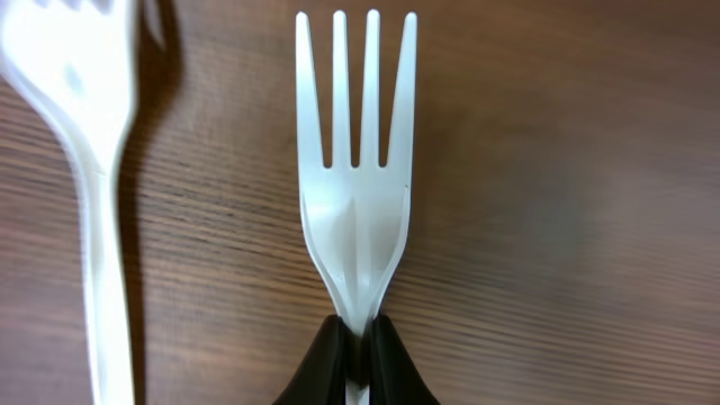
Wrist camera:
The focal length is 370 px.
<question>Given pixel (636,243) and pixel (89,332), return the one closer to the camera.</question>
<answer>Pixel (89,332)</answer>
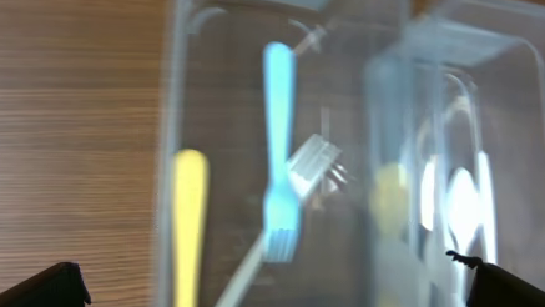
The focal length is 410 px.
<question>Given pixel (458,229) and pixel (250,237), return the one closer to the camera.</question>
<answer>Pixel (250,237)</answer>
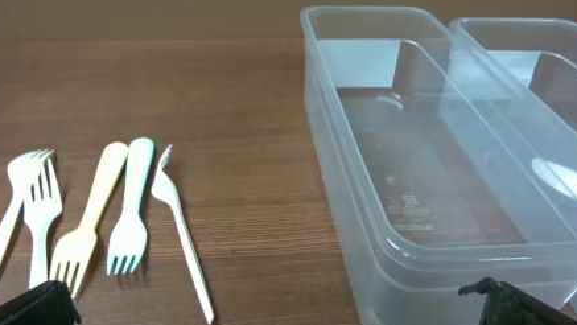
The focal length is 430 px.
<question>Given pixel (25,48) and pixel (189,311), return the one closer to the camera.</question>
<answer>Pixel (189,311)</answer>
